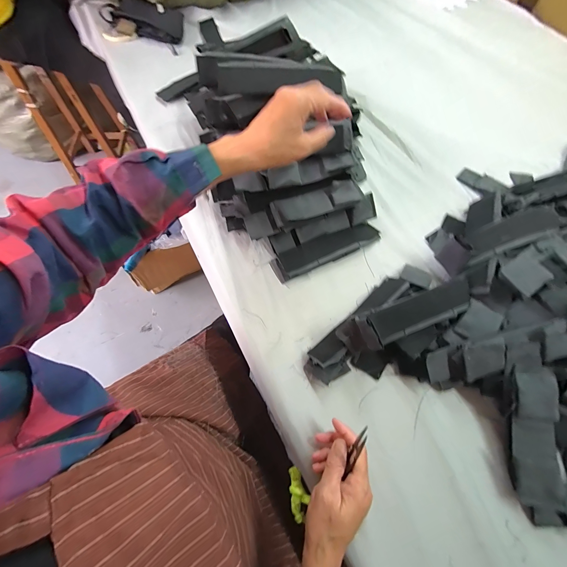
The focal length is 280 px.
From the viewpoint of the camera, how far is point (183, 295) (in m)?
1.213

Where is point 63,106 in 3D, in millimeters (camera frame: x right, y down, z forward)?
(-1058, -851, 1343)

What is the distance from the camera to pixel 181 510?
215 millimetres

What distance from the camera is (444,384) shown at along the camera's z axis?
15.44 inches

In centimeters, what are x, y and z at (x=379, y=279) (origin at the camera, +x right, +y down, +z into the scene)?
(15.9, -0.7, 46.5)

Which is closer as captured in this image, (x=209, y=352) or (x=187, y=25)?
(x=209, y=352)

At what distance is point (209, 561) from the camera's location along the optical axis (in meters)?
0.210

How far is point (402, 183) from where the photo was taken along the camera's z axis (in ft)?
1.861

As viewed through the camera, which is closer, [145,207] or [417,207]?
[145,207]

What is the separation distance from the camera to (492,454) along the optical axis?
1.177 ft

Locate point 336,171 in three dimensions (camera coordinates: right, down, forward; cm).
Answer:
(8.5, -18.0, 44.9)

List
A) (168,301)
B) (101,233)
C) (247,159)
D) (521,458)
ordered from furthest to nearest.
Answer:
(168,301) > (521,458) > (247,159) > (101,233)

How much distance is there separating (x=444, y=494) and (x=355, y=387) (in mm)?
161

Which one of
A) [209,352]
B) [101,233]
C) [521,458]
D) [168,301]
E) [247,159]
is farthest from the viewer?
[168,301]

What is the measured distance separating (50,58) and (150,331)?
0.972 m

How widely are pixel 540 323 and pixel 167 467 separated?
47.1cm

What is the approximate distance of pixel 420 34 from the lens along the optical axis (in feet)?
2.722

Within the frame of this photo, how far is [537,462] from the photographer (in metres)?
0.329

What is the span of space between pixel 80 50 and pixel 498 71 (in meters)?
1.251

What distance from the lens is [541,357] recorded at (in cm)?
35.1

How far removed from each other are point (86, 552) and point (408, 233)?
0.550 m

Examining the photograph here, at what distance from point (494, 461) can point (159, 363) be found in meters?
0.509

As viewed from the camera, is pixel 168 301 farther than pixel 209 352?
Yes
